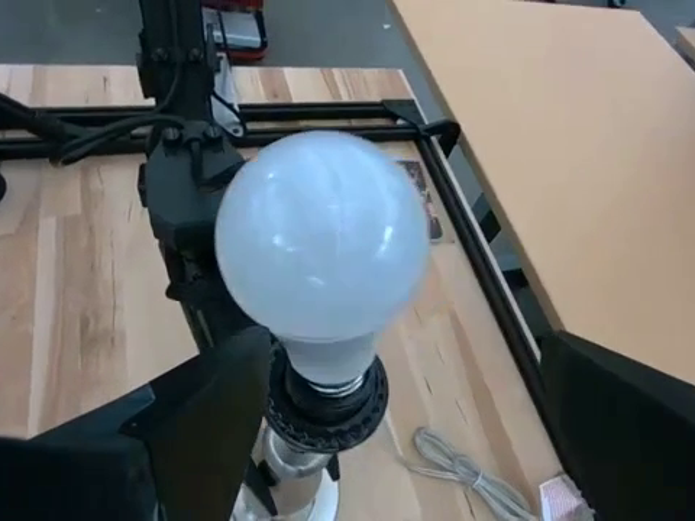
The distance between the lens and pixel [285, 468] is 27.6 cm.
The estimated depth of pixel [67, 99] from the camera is 67.5 cm.
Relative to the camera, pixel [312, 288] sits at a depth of 13.6 cm.
